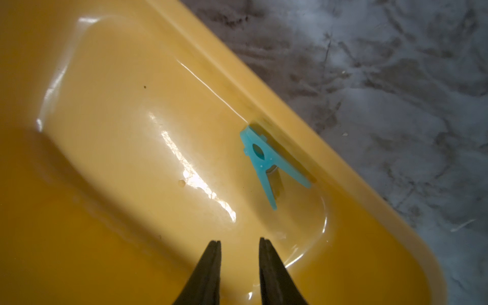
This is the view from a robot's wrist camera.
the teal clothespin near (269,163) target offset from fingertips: Right by 1.8 centimeters, then up by 3.2 centimeters, then forward by 3.4 centimeters.
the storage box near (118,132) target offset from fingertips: Left by 8.8 centimeters, then up by 4.5 centimeters, then forward by 5.2 centimeters.
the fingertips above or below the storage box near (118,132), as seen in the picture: Below.
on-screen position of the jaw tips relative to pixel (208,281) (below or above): Above.
